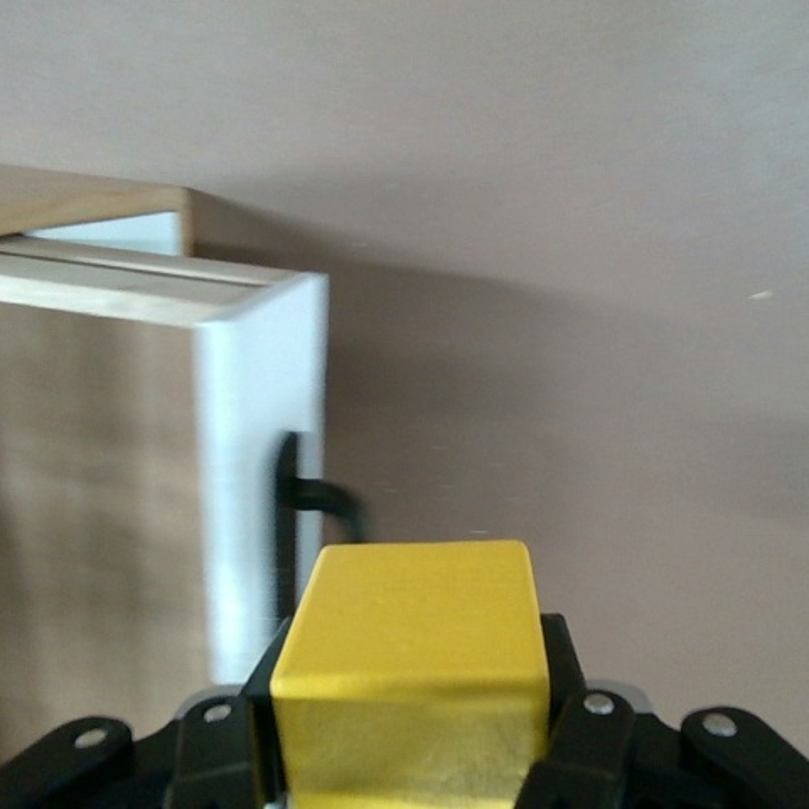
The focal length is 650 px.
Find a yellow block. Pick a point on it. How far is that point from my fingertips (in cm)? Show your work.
Where the fingertips would meet: at (424, 644), depth ≈ 16.4 cm
Yellow block: at (413, 675), depth ≈ 11.6 cm
Ahead = object depth − fingertip depth = 11.6 − 16.4 = -4.8 cm
Right of the fingertips ≈ 0.1 cm
Down from the fingertips ≈ -1.2 cm
Distance = √(ahead² + right² + down²) = √((-4.8)² + 0.1² + (-1.2)²) = 4.9 cm
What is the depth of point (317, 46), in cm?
33.3
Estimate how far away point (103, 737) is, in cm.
10.5
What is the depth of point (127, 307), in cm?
20.9
